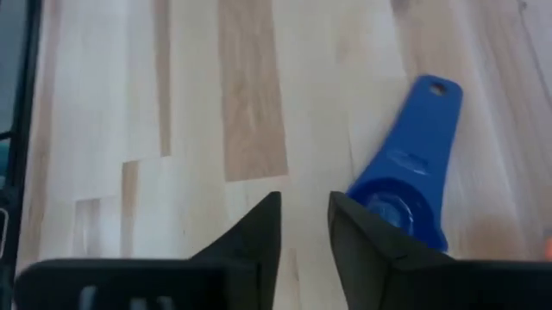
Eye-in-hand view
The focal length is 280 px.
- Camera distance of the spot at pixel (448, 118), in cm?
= 16
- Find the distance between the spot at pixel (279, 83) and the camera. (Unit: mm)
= 204
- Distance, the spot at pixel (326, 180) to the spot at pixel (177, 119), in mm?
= 123
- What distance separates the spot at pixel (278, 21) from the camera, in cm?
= 22
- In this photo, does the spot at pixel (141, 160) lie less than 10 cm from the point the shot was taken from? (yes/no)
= no
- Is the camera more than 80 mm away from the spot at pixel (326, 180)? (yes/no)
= yes
